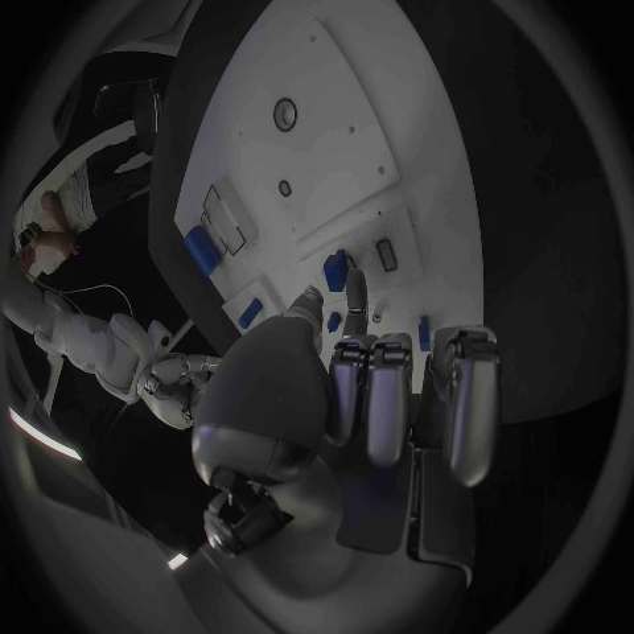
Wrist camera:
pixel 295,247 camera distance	7.2 in
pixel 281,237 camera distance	7.1 in
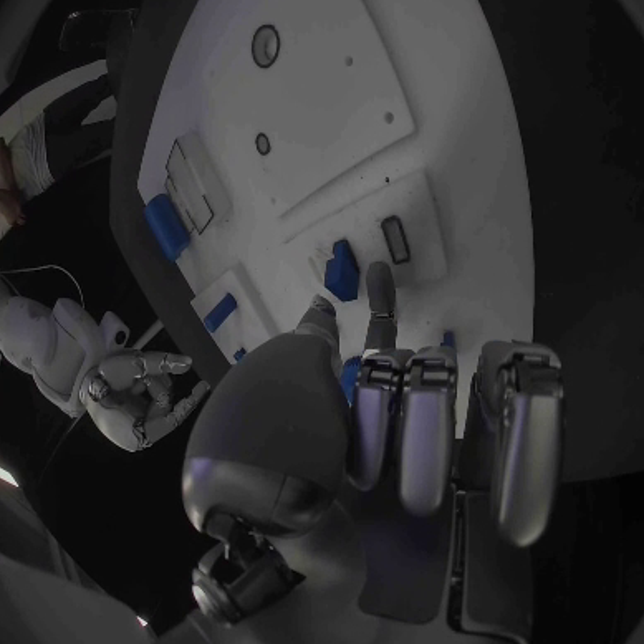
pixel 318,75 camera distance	3.6 in
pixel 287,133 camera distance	4.6 in
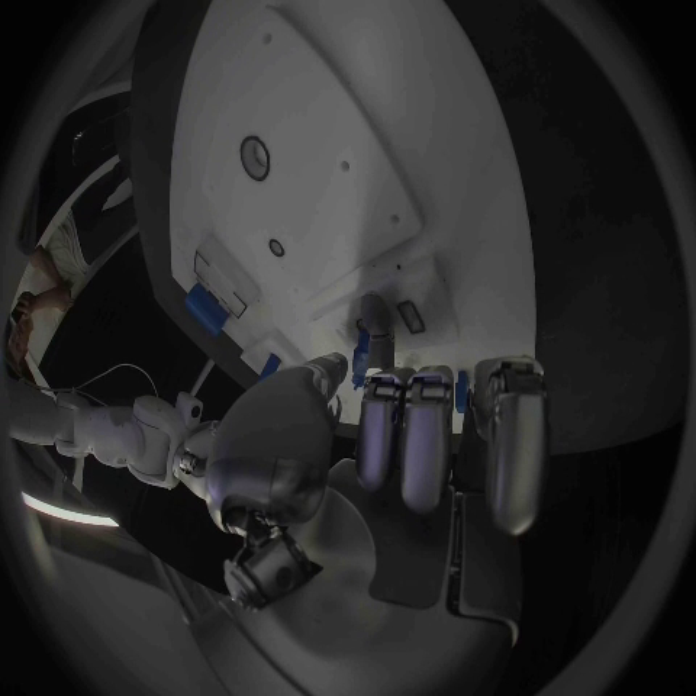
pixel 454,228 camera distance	3.3 in
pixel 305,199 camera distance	3.6 in
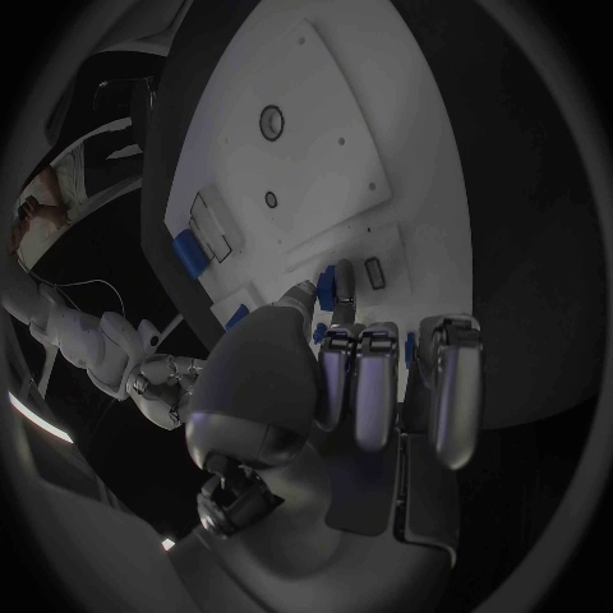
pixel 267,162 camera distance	4.6 in
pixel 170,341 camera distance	36.5 in
